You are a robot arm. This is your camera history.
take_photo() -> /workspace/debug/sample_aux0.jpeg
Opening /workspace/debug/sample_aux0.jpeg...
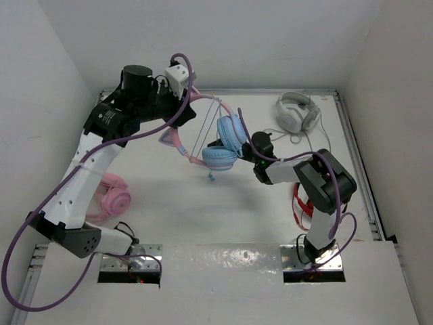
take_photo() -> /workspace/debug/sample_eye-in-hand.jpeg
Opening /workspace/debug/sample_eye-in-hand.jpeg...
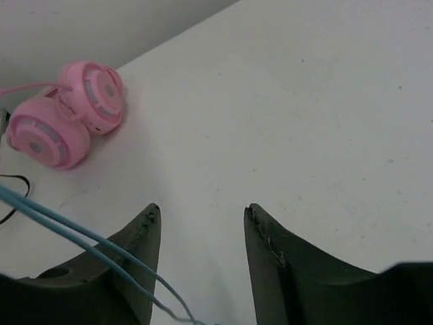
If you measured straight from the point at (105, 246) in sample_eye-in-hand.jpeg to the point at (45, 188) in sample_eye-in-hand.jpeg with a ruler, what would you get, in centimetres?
41.1 cm.
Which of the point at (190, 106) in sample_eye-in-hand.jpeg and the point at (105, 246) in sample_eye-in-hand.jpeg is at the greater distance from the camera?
The point at (190, 106) in sample_eye-in-hand.jpeg.
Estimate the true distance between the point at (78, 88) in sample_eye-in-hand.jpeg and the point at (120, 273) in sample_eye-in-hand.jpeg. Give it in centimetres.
38.6 cm.
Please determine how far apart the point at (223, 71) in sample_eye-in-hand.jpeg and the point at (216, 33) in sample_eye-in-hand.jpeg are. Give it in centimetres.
11.5 cm.
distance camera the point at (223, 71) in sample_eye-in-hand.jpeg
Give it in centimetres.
48.5 cm.
